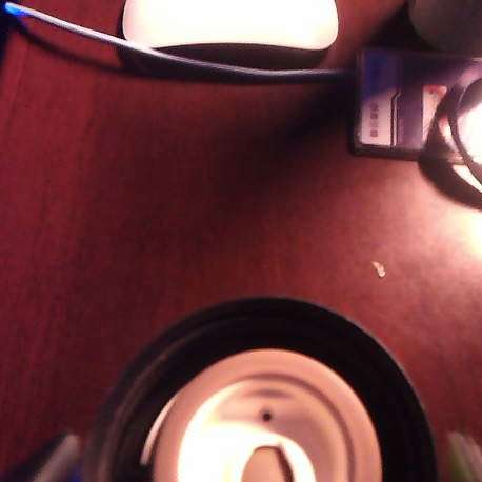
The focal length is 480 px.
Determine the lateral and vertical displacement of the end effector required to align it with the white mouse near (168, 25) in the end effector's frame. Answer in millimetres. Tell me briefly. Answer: It's 68 millimetres to the left and 51 millimetres up.
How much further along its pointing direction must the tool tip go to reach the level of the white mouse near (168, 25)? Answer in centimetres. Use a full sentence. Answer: Depth-wise, along the approach, the white mouse near (168, 25) lies in front of the fingers by 20.9 centimetres.
